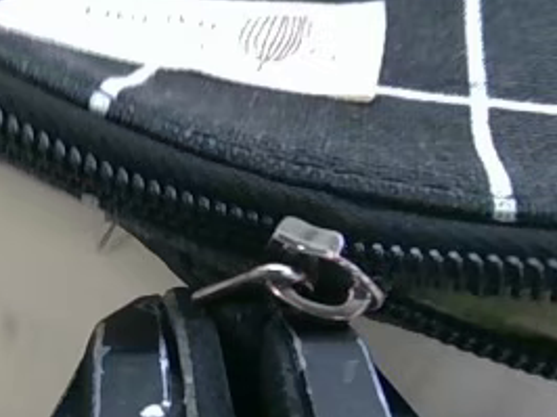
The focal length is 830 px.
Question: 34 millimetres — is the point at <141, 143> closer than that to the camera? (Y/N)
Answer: N

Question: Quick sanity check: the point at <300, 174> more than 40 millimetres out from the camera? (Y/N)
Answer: Y

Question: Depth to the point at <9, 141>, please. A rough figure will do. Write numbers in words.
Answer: eighty-three millimetres

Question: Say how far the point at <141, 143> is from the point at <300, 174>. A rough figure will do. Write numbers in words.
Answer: sixteen millimetres

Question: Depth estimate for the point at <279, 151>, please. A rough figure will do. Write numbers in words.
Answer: eighty-seven millimetres

